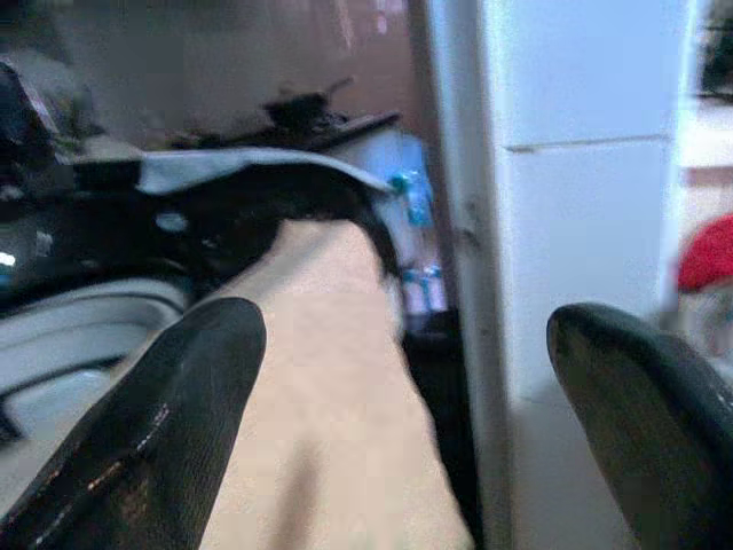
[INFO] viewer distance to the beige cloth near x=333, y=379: 11 in
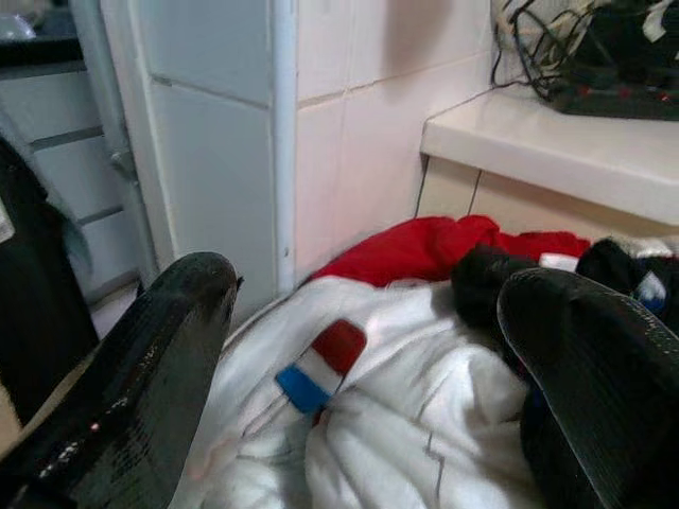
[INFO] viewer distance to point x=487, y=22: 19 in
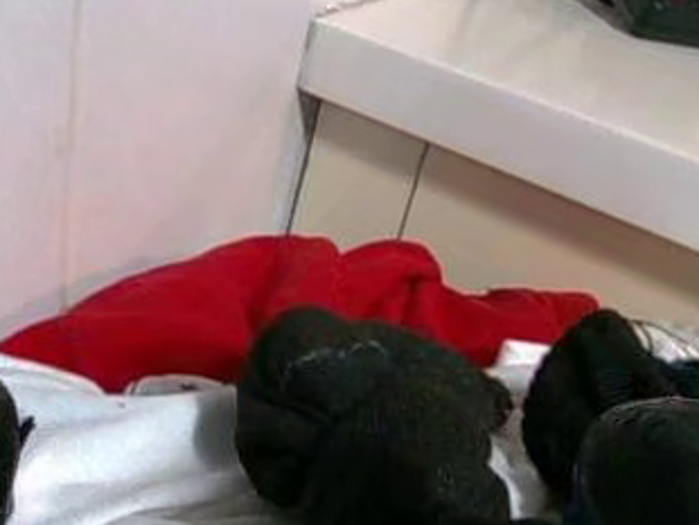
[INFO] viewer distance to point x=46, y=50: 11 in
